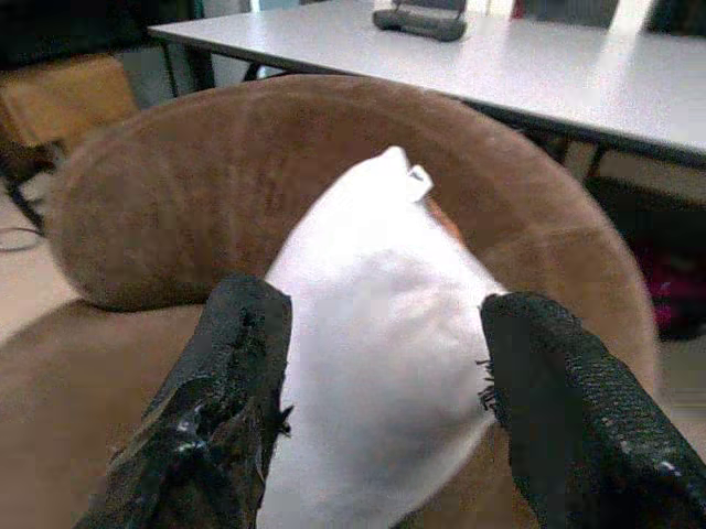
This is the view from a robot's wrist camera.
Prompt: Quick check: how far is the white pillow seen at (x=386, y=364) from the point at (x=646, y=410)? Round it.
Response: about 17 centimetres

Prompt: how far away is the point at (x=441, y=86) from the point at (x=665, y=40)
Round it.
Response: about 59 centimetres

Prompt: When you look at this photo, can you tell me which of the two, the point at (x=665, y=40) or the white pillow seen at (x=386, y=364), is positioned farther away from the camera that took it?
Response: the point at (x=665, y=40)

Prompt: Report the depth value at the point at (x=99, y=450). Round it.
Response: about 53 centimetres

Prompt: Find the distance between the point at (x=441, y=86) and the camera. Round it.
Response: about 64 centimetres

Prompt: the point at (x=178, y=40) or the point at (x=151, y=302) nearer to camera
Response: the point at (x=151, y=302)

